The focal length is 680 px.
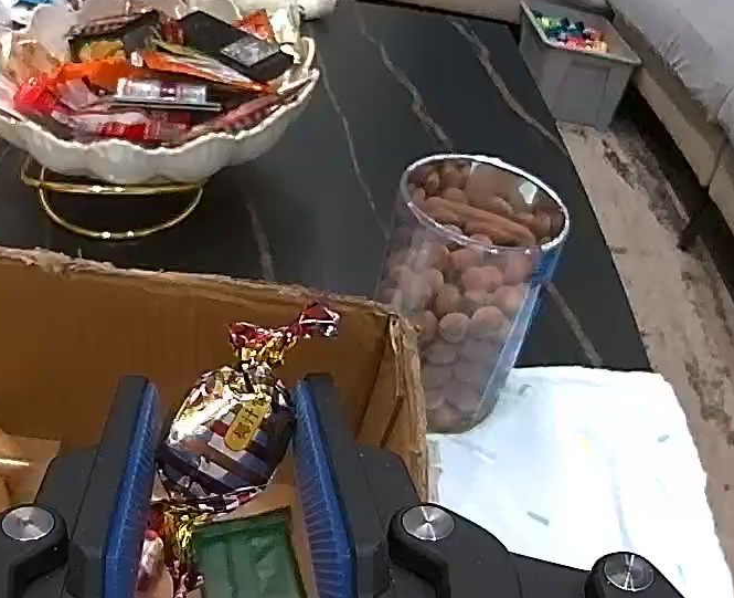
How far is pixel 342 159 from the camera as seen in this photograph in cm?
63.6

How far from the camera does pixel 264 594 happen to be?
0.30 m

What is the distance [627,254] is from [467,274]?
106.2 cm

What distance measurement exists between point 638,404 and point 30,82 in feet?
1.63

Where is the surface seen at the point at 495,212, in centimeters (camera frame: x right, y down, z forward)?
(7.8, -5.0, 40.6)

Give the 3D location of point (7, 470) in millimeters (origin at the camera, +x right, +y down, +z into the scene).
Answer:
(-170, 89, 293)

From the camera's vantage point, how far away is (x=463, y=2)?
5.733 feet

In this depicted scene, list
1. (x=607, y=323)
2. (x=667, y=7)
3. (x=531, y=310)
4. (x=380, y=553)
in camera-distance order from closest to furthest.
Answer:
(x=380, y=553), (x=531, y=310), (x=607, y=323), (x=667, y=7)

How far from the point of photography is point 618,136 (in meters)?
1.67

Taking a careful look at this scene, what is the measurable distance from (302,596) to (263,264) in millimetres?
276

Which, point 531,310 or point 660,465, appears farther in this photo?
point 660,465

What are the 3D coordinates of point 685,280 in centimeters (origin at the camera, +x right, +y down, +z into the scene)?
(64.9, -1.9, 127.2)

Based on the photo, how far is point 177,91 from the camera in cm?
44.9

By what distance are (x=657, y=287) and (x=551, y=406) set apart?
35.77 inches

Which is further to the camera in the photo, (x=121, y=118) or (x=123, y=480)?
(x=121, y=118)

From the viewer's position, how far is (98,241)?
0.50 meters

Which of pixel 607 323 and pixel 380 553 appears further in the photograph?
pixel 607 323

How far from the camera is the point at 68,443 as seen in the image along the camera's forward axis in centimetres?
34.2

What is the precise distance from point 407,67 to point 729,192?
2.436 feet

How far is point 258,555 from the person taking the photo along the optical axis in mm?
310

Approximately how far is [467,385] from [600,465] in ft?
0.37

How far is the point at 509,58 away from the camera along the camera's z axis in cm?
89.7

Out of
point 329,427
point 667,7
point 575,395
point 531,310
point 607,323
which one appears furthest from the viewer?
point 667,7
